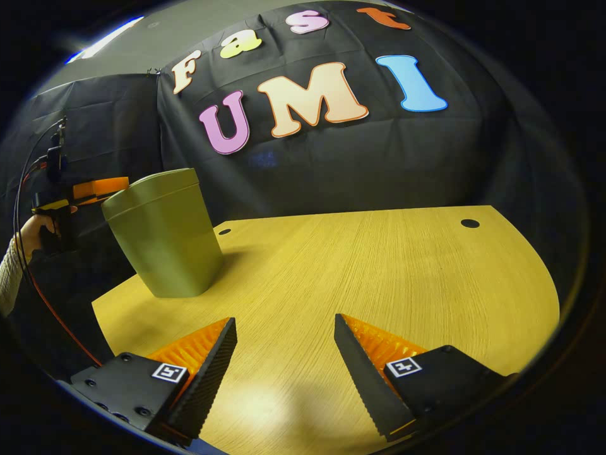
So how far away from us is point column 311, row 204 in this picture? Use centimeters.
Roughly 69.5 cm from the viewpoint.
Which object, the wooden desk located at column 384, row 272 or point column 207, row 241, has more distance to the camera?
My answer is point column 207, row 241.
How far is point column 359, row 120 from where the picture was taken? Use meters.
Around 0.516 m.
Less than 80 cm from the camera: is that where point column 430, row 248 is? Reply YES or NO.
YES
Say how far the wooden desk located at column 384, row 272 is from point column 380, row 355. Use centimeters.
Straight line: 25.3 cm.
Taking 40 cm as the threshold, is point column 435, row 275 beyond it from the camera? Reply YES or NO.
NO
